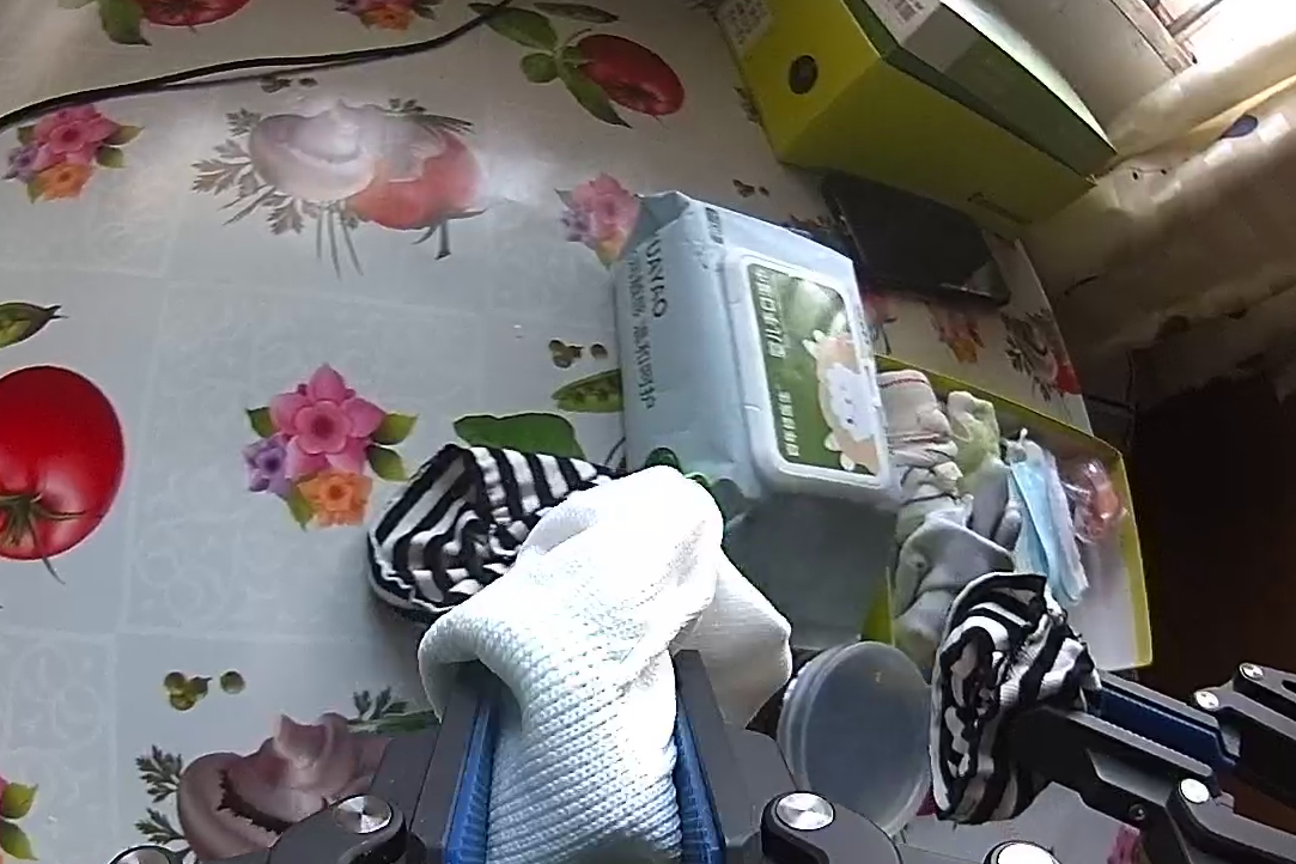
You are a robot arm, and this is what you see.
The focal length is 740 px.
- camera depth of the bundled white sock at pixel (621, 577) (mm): 107
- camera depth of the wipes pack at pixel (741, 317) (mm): 250
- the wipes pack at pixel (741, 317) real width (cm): 9.7
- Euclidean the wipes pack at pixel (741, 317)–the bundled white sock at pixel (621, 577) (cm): 16.9
